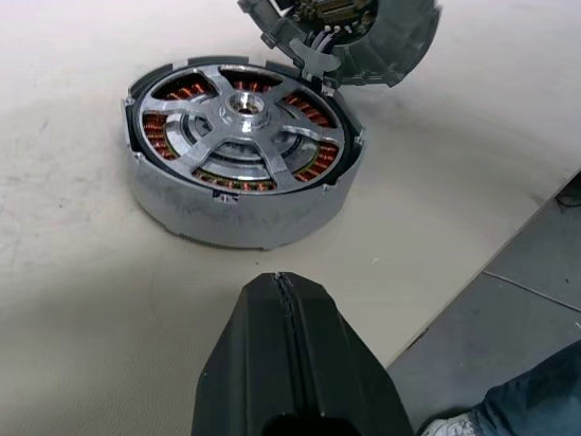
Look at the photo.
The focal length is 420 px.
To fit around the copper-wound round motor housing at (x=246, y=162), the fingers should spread 9 cm.
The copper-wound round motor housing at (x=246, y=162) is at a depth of 15 cm.
